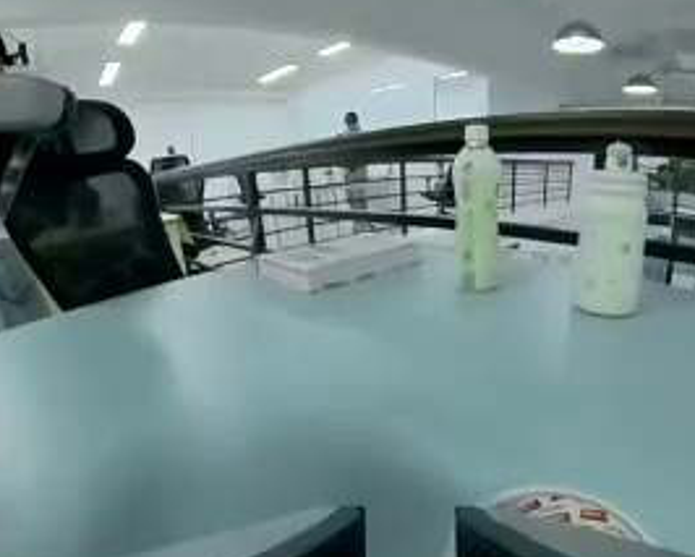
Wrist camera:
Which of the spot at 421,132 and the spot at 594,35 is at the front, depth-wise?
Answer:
The spot at 421,132
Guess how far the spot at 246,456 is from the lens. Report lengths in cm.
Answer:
25.9 centimetres
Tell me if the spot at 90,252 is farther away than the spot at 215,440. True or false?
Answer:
True
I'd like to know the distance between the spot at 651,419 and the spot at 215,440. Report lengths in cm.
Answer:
33.0 centimetres
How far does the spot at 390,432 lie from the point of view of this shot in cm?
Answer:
26.7 centimetres
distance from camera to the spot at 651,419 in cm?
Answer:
23.2 centimetres
